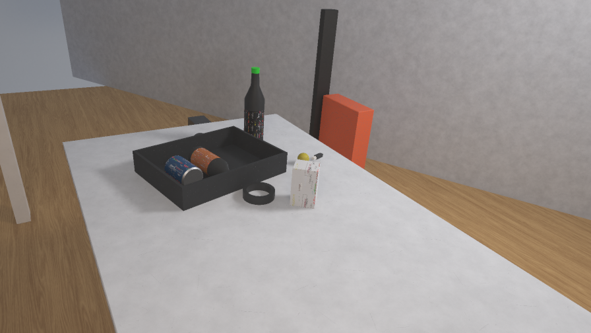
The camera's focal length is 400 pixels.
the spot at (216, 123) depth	1.77 m
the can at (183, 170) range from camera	1.21 m
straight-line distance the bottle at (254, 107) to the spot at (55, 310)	1.43 m
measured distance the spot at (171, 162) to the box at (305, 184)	0.42 m
